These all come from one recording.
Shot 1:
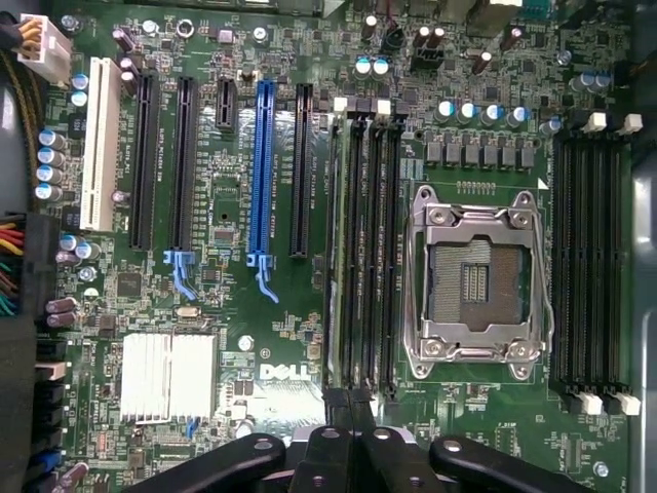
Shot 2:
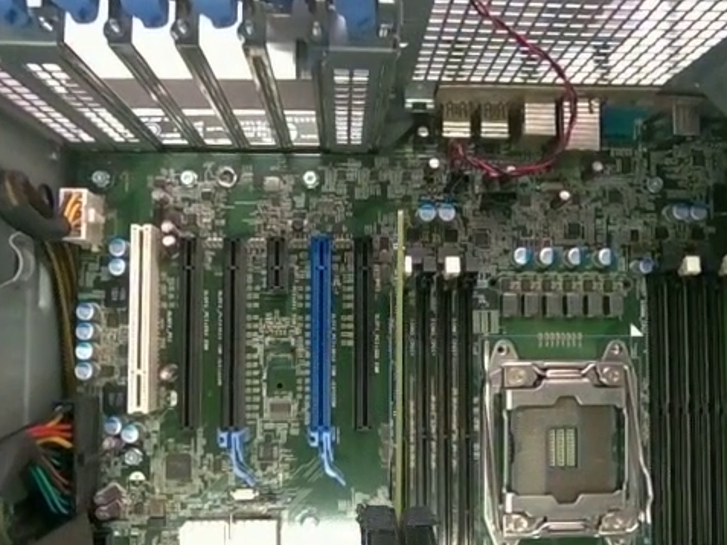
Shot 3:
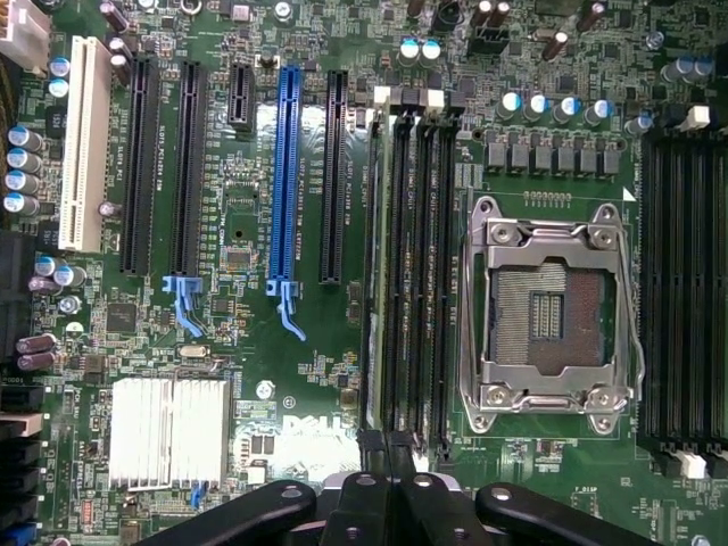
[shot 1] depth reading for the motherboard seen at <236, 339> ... 8 inches
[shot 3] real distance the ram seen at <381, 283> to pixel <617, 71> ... 6 inches
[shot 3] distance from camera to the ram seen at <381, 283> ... 8 inches
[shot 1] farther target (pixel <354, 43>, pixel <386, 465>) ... pixel <354, 43>
